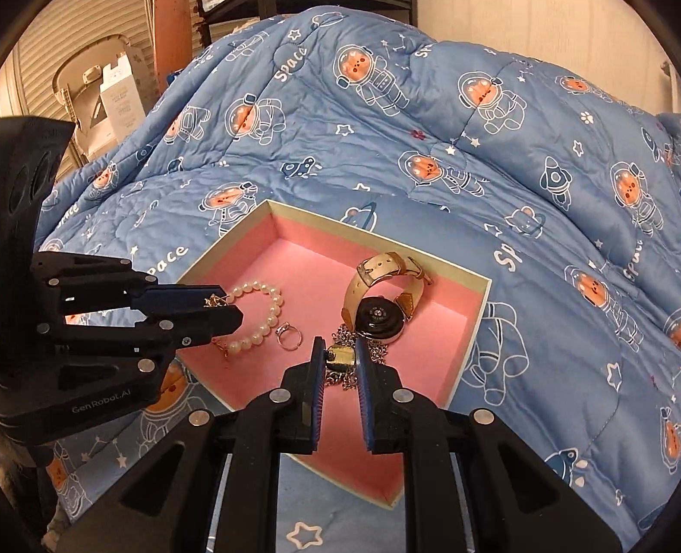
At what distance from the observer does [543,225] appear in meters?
0.26

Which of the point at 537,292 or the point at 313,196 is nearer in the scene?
the point at 537,292

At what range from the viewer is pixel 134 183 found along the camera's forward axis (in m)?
0.39

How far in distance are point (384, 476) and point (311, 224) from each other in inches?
7.73

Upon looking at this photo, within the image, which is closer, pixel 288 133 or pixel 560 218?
pixel 560 218

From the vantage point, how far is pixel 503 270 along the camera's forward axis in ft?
0.63

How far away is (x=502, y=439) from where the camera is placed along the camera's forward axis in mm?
54

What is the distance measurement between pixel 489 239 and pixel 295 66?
37.4cm

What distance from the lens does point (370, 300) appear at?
0.648ft

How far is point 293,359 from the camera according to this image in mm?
183

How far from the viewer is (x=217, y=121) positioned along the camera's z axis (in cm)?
35.1

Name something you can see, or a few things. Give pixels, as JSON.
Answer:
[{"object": "plain cream wall", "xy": [555, 31]}, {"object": "slatted shutter", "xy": [80, 28]}, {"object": "white folding chair", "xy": [80, 97]}]

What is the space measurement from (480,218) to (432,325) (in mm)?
162

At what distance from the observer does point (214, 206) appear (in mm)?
302

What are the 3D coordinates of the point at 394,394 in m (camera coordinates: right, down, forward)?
(0.018, 0.039, 0.080)

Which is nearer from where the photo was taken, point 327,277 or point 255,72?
point 327,277

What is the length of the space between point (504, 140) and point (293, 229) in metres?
0.29

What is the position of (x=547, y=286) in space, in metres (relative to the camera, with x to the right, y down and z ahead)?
(0.178, 0.009, 0.178)
